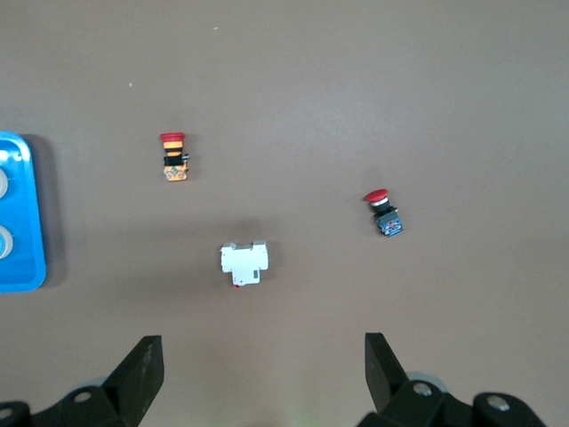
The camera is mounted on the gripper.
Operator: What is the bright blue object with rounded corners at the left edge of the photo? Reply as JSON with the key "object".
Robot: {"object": "tray"}
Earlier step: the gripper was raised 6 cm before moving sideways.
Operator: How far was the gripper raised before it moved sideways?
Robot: 6 cm
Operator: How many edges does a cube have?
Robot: 12 edges
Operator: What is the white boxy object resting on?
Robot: The white boxy object is resting on a plain grey surface.
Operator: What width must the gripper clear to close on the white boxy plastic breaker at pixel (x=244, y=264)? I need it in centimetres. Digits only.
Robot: 7.8
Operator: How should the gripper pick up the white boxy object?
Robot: Grip its opposite sides gently
